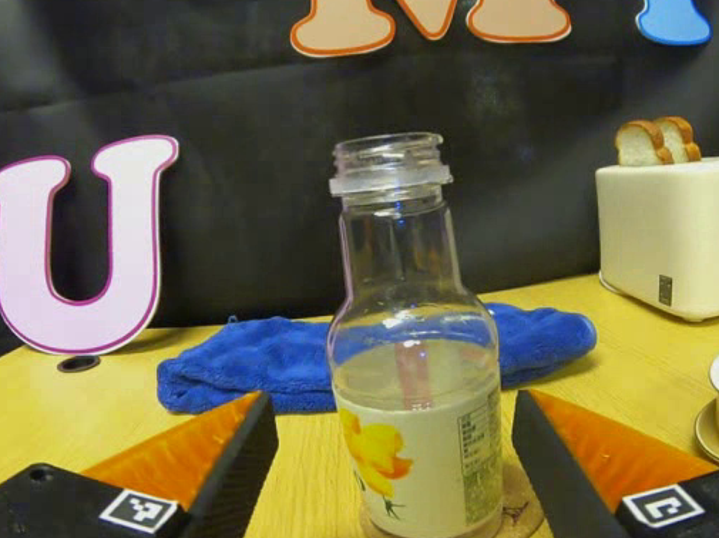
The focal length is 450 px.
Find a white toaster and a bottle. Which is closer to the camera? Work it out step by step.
White toaster: pixel (682, 211), depth ≈ 38.5 cm
Bottle: pixel (410, 339), depth ≈ 13.6 cm
Depths: 13.6 < 38.5
Answer: bottle
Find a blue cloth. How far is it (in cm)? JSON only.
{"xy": [264, 353], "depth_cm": 35.3}
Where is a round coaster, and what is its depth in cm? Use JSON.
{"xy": [524, 517], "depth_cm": 16.0}
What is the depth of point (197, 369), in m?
0.327
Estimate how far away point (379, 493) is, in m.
0.139
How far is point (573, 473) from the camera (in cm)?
8.8
